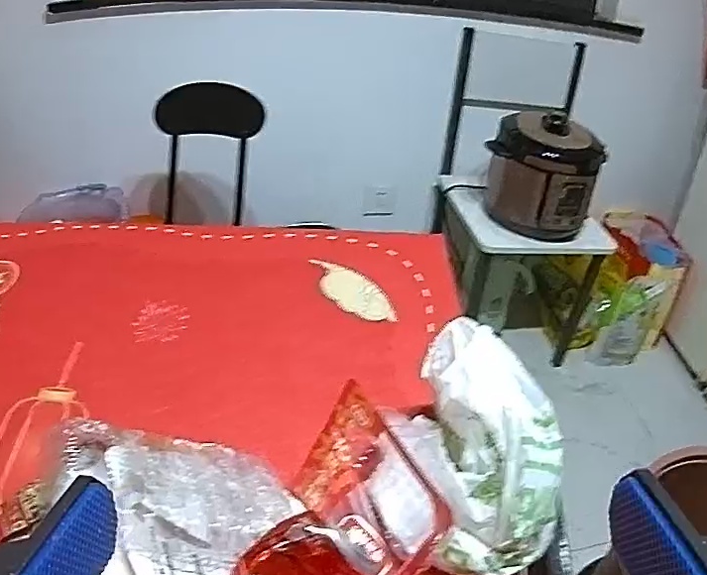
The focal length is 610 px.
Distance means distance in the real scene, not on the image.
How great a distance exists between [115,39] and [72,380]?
1.080 m

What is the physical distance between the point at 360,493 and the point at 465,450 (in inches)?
3.50

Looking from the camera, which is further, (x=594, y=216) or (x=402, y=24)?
(x=594, y=216)

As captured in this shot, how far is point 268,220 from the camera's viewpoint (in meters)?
1.738

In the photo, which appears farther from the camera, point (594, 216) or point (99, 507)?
point (594, 216)

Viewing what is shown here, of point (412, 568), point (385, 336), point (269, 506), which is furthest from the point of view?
point (385, 336)

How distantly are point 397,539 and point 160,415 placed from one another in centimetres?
25.6

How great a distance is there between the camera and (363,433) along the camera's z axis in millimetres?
436

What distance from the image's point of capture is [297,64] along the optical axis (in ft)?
4.822

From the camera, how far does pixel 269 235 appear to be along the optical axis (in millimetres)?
812

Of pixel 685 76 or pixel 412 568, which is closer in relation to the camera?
pixel 412 568

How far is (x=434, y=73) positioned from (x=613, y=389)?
40.20 inches

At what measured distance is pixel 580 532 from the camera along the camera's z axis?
1.258 metres

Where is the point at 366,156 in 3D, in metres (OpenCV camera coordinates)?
(0.035, -0.362, 1.660)

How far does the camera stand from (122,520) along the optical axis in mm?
338

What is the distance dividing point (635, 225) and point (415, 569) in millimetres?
1778

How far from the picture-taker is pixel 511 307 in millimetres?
1792

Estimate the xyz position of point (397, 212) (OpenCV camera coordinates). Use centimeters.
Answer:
(12.8, -22.1, 179.3)

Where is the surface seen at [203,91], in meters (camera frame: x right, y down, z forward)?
(-0.311, -0.407, 1.200)

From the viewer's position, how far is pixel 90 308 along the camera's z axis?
663 mm

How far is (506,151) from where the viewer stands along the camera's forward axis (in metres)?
1.371

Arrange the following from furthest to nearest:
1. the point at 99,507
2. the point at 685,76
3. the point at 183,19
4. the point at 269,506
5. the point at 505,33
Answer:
the point at 685,76 → the point at 505,33 → the point at 183,19 → the point at 269,506 → the point at 99,507

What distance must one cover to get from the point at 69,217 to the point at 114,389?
1.061 m
